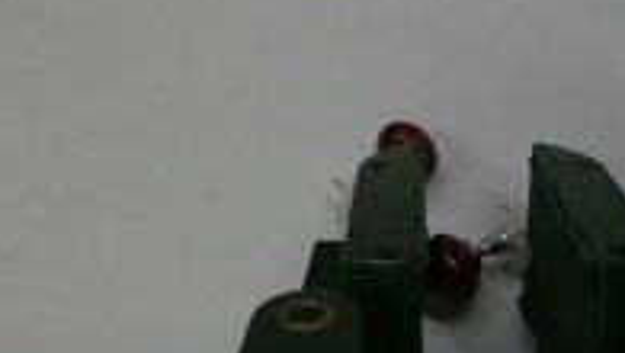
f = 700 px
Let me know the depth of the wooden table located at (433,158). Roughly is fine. I can't see the wooden table here.
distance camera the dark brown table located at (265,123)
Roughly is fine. There isn't a dark brown table in this view.
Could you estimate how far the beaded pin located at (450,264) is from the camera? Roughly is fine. around 9 cm
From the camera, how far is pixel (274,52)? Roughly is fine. around 14 cm
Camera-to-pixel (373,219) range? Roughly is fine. around 8 cm
